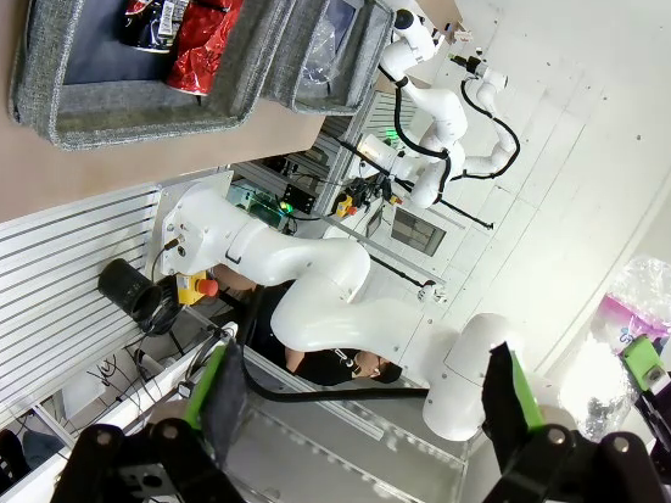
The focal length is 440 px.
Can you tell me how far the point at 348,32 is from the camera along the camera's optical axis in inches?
30.31

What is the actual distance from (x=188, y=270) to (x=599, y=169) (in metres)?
3.272

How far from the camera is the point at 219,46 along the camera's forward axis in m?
0.433

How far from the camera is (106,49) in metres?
0.346

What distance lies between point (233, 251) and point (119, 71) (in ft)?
1.591

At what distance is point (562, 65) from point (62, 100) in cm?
348.0

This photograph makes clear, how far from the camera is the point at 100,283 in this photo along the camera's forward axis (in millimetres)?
756

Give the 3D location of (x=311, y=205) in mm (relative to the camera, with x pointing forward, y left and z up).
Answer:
(2017, 111, 212)

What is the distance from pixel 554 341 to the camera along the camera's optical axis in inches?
142.47

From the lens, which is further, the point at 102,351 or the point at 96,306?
the point at 102,351

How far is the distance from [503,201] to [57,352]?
10.824ft

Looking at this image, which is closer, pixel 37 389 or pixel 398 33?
pixel 37 389

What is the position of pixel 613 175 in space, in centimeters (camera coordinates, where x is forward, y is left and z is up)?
(299.4, -219.8, 59.5)

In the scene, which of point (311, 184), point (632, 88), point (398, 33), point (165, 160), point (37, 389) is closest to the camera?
point (165, 160)

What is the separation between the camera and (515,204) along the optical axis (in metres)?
3.342

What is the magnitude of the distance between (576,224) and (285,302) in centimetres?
318.3

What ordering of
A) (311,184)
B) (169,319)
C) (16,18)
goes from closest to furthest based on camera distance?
(16,18) → (169,319) → (311,184)

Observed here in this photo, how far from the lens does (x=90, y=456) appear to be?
84 millimetres

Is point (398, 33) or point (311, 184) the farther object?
point (311, 184)

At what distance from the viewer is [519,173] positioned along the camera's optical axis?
3252 millimetres

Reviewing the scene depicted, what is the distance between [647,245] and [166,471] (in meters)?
3.715

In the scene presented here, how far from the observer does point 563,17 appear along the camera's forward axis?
2.736 meters

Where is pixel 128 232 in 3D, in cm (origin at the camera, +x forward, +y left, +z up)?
(76.4, 38.6, 3.6)
